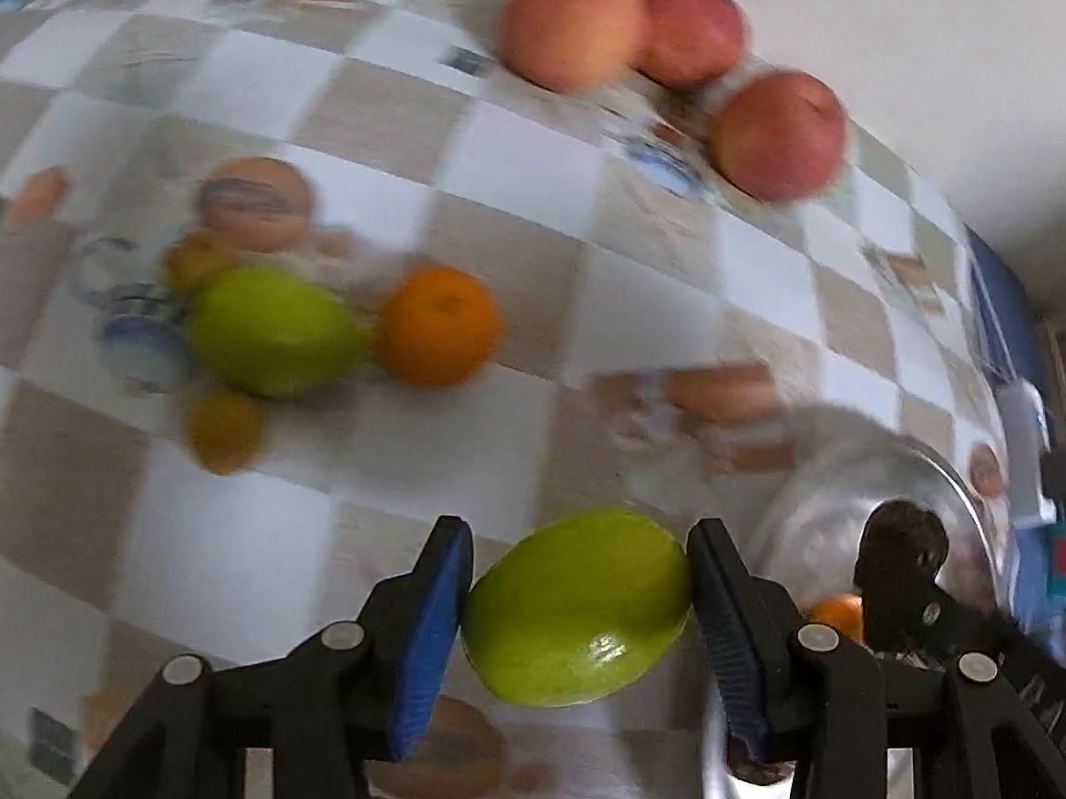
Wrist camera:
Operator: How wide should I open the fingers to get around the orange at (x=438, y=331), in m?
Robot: It measures about 0.040 m.
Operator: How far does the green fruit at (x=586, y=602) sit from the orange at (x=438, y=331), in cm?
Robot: It's about 9.8 cm.
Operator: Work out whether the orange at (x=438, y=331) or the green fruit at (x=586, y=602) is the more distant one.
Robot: The orange, it's more distant.
